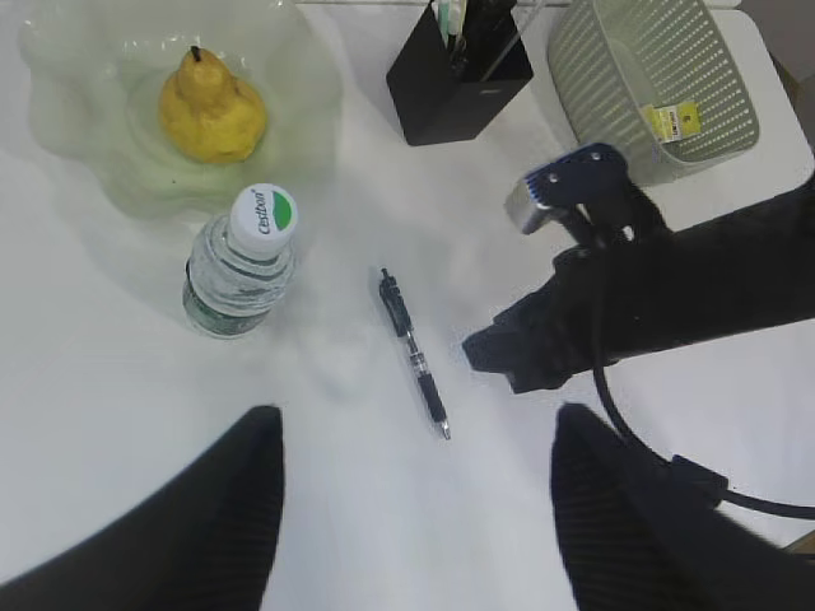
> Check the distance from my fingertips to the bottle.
The bottle lies roughly 0.231 m from the fingertips.
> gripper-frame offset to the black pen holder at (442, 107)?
Expressed in the hand's own frame, the displacement to the black pen holder is 0.022 m right, 0.024 m up and 0.429 m forward.
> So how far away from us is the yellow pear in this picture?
Along the camera's viewing axis, the yellow pear is 0.437 m out.
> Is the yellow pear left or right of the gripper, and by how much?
For the fingers to line up with the yellow pear, the hand should shift 0.142 m left.
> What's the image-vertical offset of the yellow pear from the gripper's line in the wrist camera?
Aligning the fingers with the yellow pear, as seen in the wrist camera, takes a vertical move of 0.028 m up.
